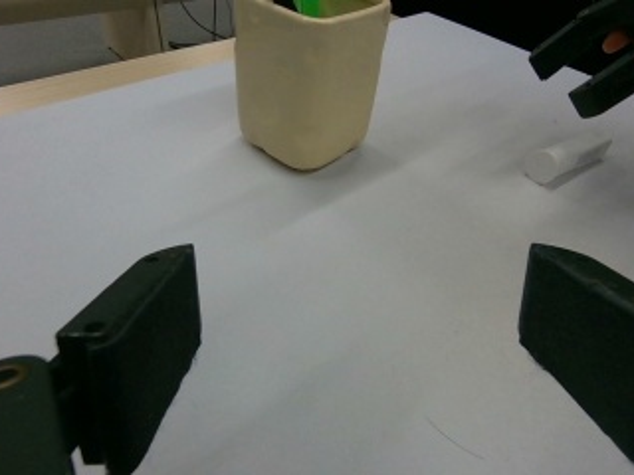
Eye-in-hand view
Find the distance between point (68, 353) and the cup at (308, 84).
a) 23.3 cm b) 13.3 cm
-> a
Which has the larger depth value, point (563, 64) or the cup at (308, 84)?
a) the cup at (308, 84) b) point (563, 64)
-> b
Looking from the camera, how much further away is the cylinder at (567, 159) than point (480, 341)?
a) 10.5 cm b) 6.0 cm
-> a
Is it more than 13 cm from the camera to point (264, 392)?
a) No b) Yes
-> b
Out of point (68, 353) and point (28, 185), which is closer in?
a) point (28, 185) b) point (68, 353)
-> b
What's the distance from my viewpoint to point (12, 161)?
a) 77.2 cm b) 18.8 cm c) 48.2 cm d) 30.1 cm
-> d
